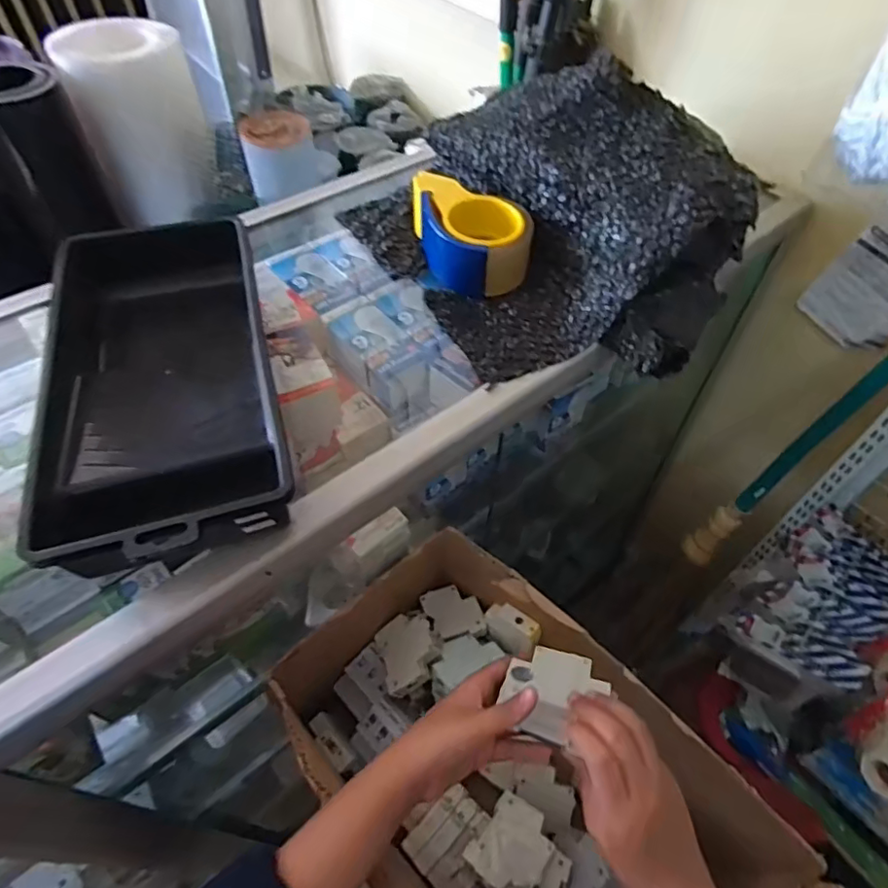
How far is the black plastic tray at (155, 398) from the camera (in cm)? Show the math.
Edges: (168, 225), (170, 569)
True size ≈ 27.3 cm
Size in pixels = √((170 − 168)² + (569 − 225)²) = 344 px
Focal length ≈ 570 px
Distance from the camera = focal length × true size / size in pixels = 570 × 27.3 / 344 = 45.2 cm
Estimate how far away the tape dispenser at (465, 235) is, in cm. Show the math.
Edges: (456, 180), (457, 295)
True size ≈ 11.8 cm
Size in pixels = √((457 − 456)² + (295 − 180)²) = 115 px
Distance from the camera = focal length × true size / size in pixels = 570 × 11.8 / 115 = 58.5 cm
